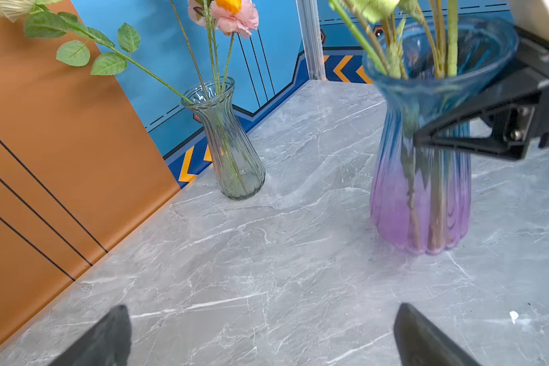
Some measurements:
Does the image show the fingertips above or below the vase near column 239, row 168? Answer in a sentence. In the image, the fingertips are below the vase near column 239, row 168.
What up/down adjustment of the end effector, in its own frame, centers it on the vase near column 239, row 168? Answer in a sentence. The gripper's vertical error to the vase near column 239, row 168, expressed in its own frame, is 0.160 m down.
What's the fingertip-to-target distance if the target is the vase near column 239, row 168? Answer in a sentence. The vase near column 239, row 168 sits 0.448 m from the gripper's fingertips.
